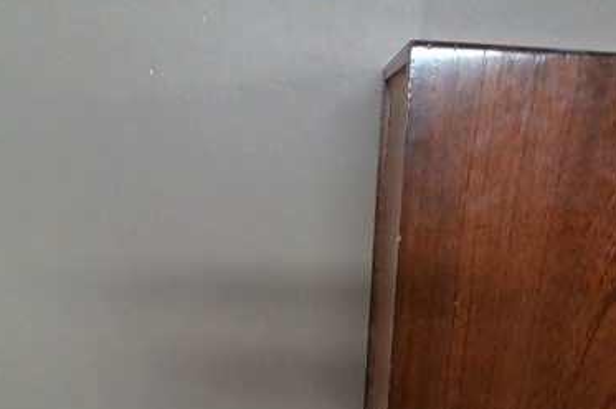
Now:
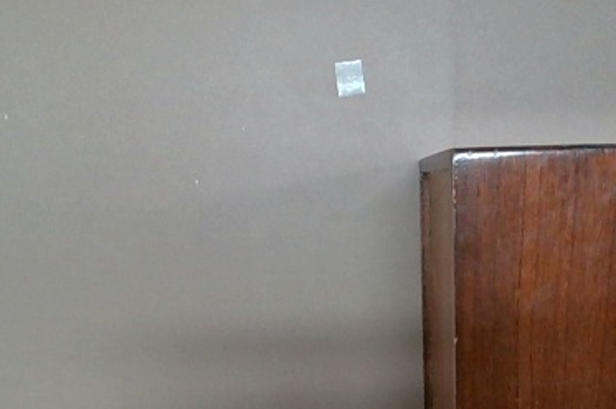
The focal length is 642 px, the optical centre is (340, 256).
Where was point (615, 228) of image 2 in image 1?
[568, 137]
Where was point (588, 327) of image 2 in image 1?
[532, 235]
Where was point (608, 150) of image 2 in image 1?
[569, 56]
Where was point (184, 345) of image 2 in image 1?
[130, 242]
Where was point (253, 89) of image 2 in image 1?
out of view
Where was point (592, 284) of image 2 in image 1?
[539, 192]
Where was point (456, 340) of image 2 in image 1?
[400, 239]
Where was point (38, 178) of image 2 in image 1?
out of view
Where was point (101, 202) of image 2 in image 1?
[49, 85]
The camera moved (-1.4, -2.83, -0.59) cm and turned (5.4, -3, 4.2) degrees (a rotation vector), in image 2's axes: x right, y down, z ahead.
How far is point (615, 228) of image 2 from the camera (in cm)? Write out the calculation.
Same point in image 1: (568, 137)
Lens distortion: small
Without the rotation = (568, 137) rotated by (-5.4, 3, -4.2) degrees = (596, 179)
Parallax in y = 179 - 228 = -49 px
Pixels from centre = 179 - 256 = -77 px
Depth = (focal length · move down - pixels from centre · move ahead) / parallax = (642 · (-2.83) - (-77) · (-0.59)) / (-49) = (-1816.86 - 45.43) / (-49) = -1862.29 / (-49) = 38.0 cm
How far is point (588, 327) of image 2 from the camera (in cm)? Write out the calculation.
Same point in image 1: (532, 235)
Lens distortion: small
Without the rotation = (532, 235) rotated by (-5.4, 3, -4.2) degrees = (569, 280)
Parallax in y = 280 - 327 = -47 px
Pixels from centre = 280 - 256 = 24 px
Depth = (focal length · move down - pixels from centre · move ahead) / parallax = (642 · (-2.83) - 24 · (-0.59)) / (-47) = (-1816.86 - (-14.16)) / (-47) = -1802.7 / (-47) = 38.4 cm
